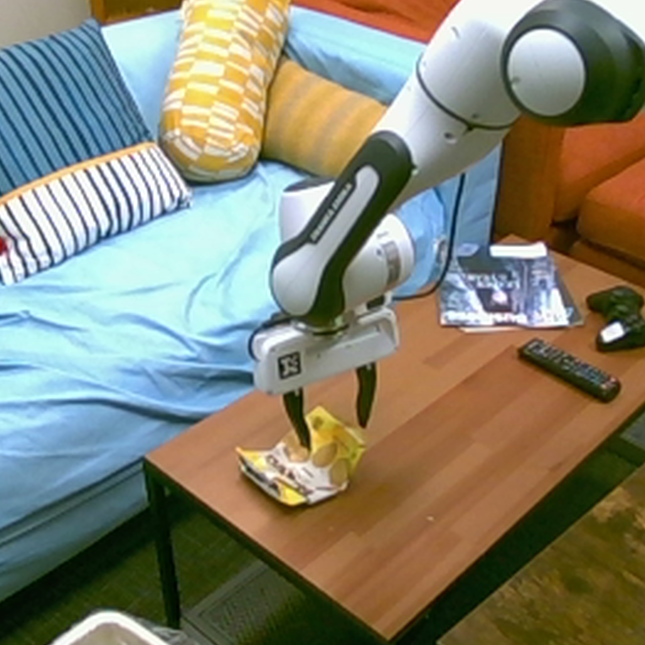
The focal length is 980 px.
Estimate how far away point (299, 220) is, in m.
1.139
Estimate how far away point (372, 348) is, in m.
1.270
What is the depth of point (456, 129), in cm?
91.9
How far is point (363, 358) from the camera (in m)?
1.267
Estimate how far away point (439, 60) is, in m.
0.900
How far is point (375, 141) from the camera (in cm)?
94.4
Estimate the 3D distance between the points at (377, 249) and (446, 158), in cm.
17.3
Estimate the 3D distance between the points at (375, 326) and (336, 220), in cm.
29.3
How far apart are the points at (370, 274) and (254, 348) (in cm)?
20.1
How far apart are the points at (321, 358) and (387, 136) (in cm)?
37.2
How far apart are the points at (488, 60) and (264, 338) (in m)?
0.468
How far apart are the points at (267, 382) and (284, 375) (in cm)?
2.4
